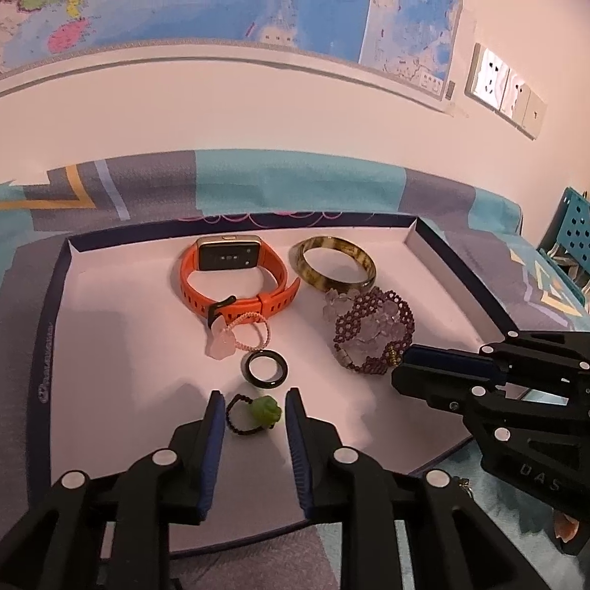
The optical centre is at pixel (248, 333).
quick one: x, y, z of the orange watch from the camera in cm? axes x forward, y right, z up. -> (19.3, -2.4, 4.4)
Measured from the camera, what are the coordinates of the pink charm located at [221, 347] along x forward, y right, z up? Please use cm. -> (15.8, -1.7, -1.4)
